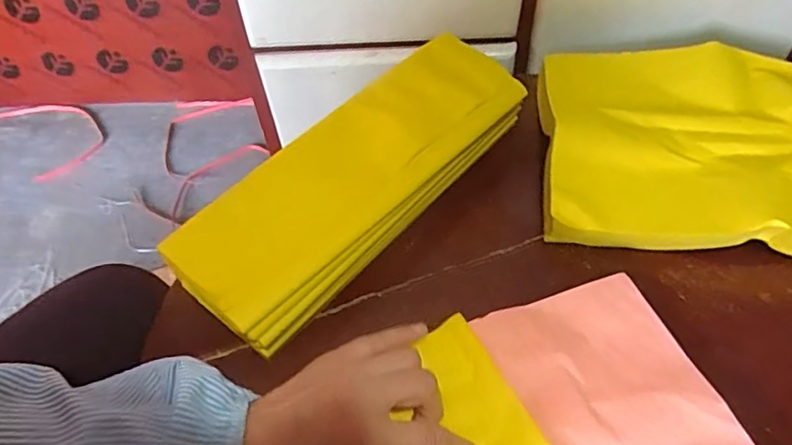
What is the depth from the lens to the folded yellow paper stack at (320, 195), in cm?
50.2
